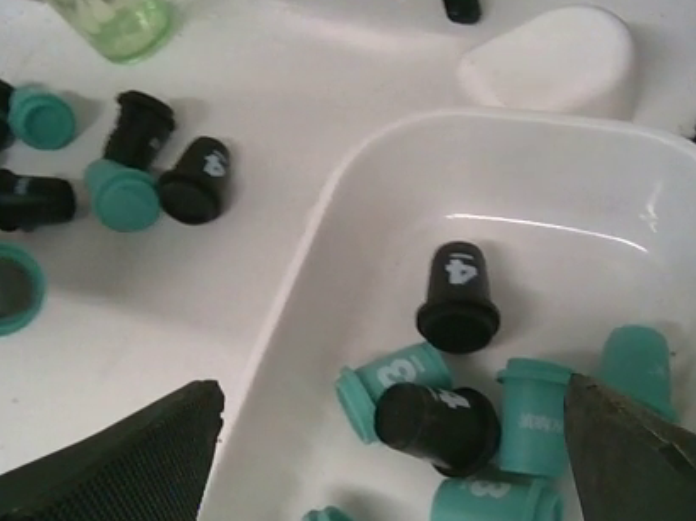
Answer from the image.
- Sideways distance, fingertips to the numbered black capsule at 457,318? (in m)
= 0.033 right
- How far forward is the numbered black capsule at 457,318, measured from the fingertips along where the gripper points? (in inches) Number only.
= 3.9
